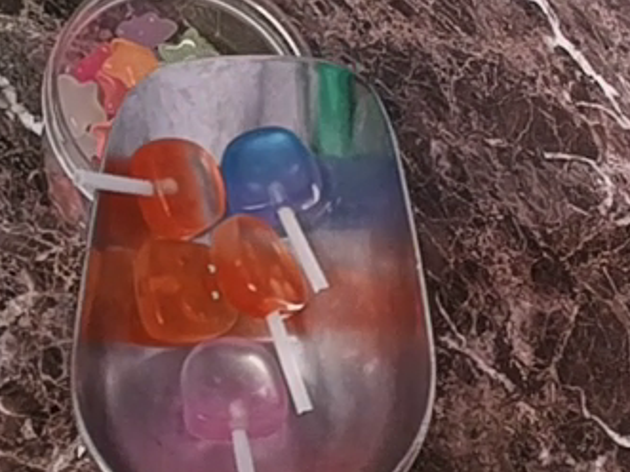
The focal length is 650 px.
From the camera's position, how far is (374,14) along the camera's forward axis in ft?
0.97

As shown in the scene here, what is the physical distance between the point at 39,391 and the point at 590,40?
1.163 feet

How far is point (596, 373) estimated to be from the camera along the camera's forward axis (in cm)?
31.4

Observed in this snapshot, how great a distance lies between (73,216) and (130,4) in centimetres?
7.7

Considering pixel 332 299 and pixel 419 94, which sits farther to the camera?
pixel 419 94

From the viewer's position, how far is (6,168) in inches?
8.30

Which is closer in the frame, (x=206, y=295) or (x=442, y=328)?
(x=206, y=295)

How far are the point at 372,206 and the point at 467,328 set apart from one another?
17.9 cm

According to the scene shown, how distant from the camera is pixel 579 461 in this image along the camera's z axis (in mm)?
299

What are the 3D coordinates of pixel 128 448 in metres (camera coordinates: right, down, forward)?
(-0.026, 0.031, 0.087)

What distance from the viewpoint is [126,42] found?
0.19 m

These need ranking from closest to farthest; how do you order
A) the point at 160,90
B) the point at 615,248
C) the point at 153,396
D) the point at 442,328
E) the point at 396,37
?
the point at 153,396 → the point at 160,90 → the point at 442,328 → the point at 396,37 → the point at 615,248

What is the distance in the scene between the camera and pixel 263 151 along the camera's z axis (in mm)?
121

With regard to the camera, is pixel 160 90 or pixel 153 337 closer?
pixel 153 337

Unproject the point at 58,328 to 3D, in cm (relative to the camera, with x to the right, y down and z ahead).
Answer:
(-8.7, 3.2, 20.8)

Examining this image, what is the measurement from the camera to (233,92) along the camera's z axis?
126mm

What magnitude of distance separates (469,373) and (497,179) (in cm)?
9.4

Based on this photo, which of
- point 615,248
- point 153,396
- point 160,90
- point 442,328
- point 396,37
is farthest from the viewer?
point 615,248

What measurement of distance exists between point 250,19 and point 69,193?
0.09m

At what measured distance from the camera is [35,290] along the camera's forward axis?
207 millimetres

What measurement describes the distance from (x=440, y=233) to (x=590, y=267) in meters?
0.10

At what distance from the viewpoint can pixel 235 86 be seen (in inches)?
4.97

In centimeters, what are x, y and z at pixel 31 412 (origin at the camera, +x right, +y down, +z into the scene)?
(-9.4, 5.9, 19.9)
